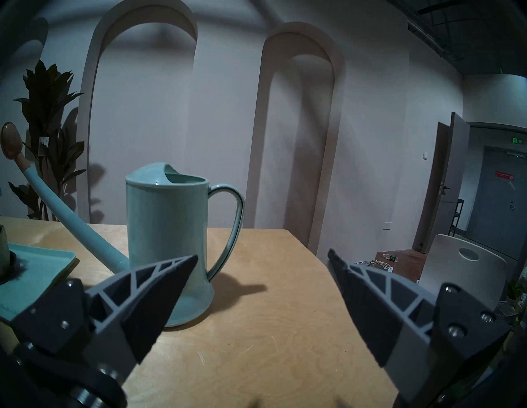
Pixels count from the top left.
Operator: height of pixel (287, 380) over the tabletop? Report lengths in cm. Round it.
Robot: 0
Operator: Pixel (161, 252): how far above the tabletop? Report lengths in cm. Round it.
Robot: 12
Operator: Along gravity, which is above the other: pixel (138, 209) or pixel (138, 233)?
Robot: pixel (138, 209)
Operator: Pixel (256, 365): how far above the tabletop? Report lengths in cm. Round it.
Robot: 0
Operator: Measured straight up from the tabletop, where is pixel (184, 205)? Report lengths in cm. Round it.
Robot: 18
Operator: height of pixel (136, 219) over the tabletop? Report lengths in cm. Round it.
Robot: 16
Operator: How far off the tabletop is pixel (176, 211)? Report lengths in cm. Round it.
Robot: 17
